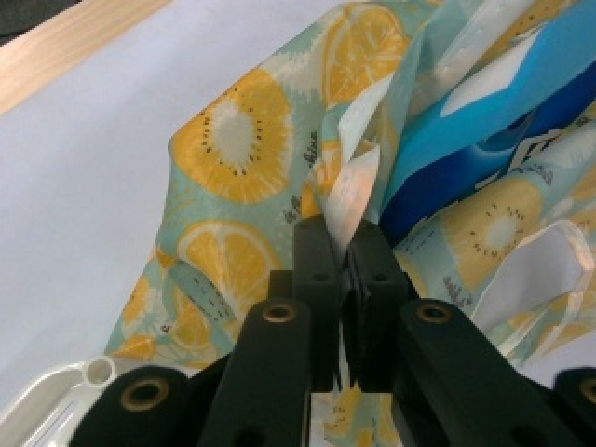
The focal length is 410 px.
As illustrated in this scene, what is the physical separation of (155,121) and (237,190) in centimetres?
23.3

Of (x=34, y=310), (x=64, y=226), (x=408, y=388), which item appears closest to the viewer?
(x=408, y=388)

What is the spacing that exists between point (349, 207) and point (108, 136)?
270mm

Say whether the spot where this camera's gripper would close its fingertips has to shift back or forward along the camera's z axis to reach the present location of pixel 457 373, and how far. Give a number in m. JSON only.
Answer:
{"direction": "back", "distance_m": 0.057}

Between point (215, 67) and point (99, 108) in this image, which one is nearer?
point (99, 108)

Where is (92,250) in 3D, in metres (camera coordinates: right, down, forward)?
(-0.141, 0.018, 0.275)

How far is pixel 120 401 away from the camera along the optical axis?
0.055 m

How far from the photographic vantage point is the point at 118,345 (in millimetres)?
241

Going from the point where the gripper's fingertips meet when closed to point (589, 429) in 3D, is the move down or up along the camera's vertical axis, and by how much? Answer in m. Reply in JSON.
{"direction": "down", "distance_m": 0.018}

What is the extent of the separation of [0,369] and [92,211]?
111 mm

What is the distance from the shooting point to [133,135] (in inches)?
12.44

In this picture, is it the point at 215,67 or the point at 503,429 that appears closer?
the point at 503,429

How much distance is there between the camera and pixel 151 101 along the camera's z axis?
1.087 ft

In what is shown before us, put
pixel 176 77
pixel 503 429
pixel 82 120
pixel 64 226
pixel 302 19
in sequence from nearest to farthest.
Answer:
pixel 503 429 → pixel 64 226 → pixel 82 120 → pixel 176 77 → pixel 302 19

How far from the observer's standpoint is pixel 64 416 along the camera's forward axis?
0.233 meters

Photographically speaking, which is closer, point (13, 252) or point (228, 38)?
point (13, 252)

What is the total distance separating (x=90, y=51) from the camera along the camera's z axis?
34.3 centimetres

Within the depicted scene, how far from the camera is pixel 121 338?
24.1 centimetres

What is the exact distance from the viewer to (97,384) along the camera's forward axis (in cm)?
21.5

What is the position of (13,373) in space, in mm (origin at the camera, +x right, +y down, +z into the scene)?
(-169, 89, 237)

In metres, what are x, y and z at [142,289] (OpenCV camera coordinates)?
(-0.094, 0.040, 0.244)

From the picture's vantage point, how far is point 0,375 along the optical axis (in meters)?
0.236

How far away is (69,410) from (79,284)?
3.03 inches

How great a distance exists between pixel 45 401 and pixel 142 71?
25.8cm

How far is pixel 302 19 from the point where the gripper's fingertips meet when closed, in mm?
361

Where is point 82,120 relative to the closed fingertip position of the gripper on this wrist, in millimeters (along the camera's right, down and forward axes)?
(-176, -88, 198)

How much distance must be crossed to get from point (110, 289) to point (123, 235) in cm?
3.9
